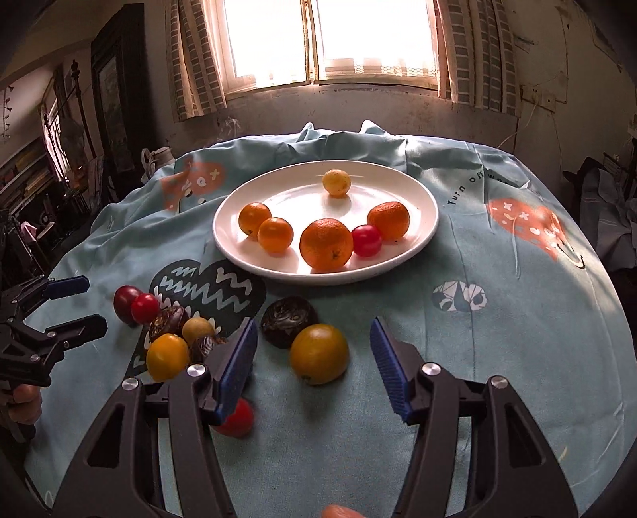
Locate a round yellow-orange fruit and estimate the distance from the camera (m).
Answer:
(319,354), 0.135 m

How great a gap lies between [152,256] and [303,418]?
27.8 centimetres

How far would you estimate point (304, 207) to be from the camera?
313 millimetres

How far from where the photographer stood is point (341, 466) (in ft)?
0.332

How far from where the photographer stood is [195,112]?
2.980ft

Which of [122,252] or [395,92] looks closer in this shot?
[122,252]

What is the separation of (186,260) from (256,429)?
21.0cm

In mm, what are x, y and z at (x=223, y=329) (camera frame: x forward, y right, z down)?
(186, -76, 57)

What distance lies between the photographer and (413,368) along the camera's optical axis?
77 millimetres

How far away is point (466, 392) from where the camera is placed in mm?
64

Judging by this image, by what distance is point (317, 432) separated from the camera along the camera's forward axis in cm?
12.1

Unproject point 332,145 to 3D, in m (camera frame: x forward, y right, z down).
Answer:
(0.399, 0.029, -0.202)

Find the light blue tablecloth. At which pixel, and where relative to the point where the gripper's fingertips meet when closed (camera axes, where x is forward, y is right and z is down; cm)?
(498, 319), offset (1.8, 14.1, 1.0)

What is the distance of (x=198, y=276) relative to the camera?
22.5 centimetres

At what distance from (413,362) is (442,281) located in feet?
0.457

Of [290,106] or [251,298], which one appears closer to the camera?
[251,298]

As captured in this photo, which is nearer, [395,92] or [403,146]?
[403,146]

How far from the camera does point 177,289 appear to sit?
0.223m

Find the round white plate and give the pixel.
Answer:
[247, 255]

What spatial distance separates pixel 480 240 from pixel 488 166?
0.207 meters
